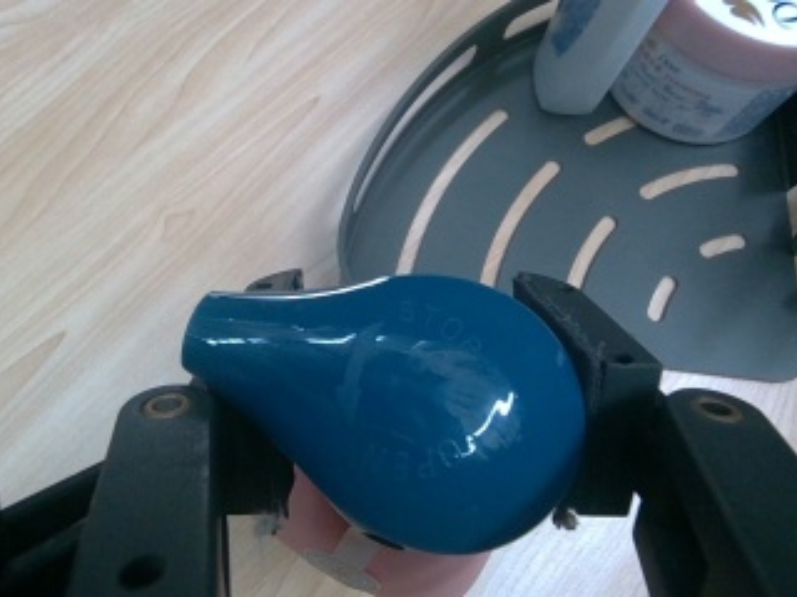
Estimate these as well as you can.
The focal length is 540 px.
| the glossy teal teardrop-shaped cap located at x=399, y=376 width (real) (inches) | 1.8 |
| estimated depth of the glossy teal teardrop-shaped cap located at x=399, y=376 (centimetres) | 7.3 |
